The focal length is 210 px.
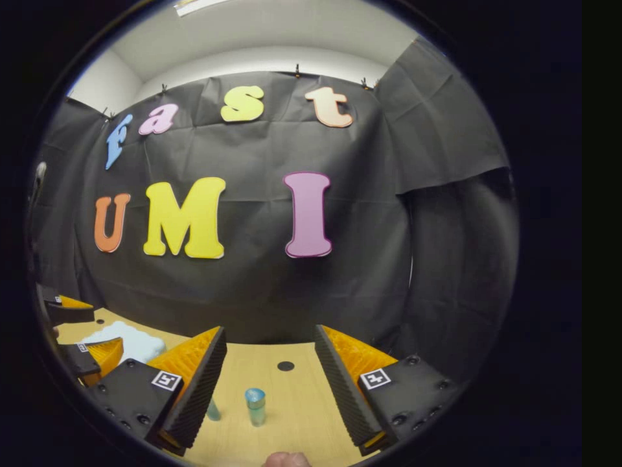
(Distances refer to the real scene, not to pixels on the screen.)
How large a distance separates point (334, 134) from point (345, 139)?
0.050m

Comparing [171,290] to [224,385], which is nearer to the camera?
[224,385]

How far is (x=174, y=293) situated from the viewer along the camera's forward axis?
2.124ft

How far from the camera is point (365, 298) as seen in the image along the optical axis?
78.1cm

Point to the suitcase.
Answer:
(125,340)

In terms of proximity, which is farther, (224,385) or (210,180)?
(210,180)

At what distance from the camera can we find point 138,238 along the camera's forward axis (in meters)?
0.620

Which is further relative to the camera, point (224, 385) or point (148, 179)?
point (148, 179)

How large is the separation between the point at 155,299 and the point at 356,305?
0.796 m

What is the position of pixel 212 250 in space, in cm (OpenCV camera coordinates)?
(-33.9, 6.3, 67.8)

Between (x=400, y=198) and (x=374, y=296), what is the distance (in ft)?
1.518

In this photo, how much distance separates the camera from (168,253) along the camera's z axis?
25.60 inches

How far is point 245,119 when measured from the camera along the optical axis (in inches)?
28.77

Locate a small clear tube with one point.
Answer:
(213, 410)

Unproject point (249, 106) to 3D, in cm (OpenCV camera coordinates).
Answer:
(-22.1, -62.6, 73.7)

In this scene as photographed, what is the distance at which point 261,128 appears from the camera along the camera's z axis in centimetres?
73.4

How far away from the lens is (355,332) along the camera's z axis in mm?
774

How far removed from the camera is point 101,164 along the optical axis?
553 mm

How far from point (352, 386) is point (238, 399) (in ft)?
1.731
